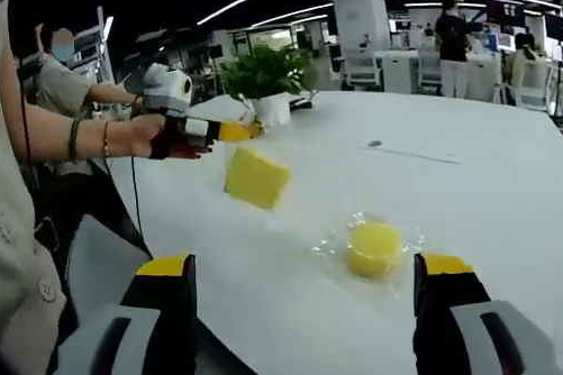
the large yellow block seen at (255, 180) width: 8 centimeters
estimated depth of the rounder yellow block seen at (373, 253): 29 centimeters
